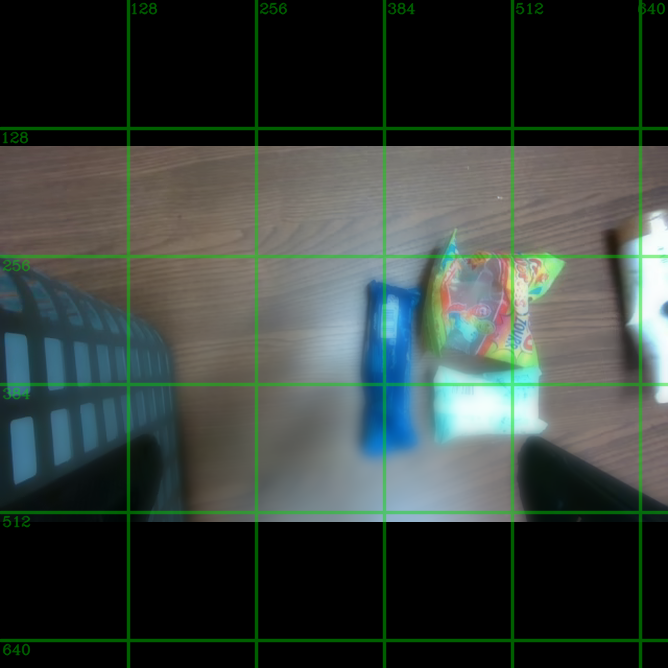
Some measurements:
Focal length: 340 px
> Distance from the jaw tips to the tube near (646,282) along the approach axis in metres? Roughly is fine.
0.29
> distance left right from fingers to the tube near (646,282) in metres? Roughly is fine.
right: 0.34
